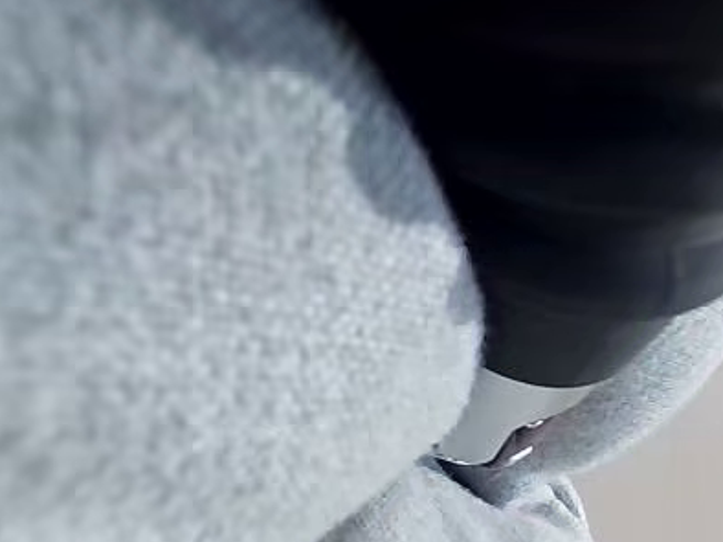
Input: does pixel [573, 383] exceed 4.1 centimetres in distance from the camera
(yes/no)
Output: yes
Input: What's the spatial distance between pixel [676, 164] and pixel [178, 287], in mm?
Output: 51 millimetres
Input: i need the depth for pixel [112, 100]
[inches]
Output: 1.8 inches
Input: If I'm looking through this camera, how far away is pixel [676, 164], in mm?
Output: 58 millimetres
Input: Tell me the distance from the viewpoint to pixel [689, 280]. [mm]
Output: 73 millimetres
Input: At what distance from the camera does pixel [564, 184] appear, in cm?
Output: 6.3 centimetres
